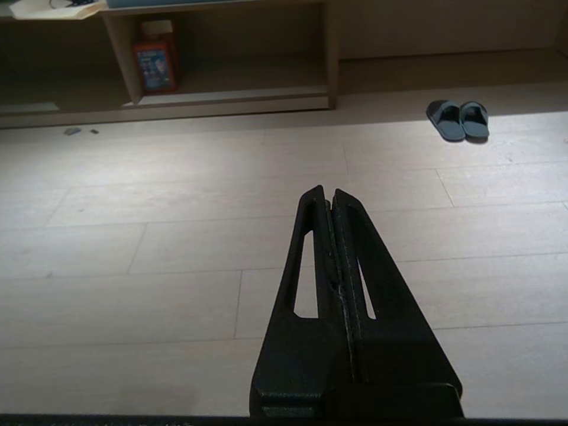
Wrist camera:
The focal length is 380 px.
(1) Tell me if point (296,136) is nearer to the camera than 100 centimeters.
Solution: No
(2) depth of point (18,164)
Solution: 142.7 centimeters
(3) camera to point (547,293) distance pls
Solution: 83.7 centimeters
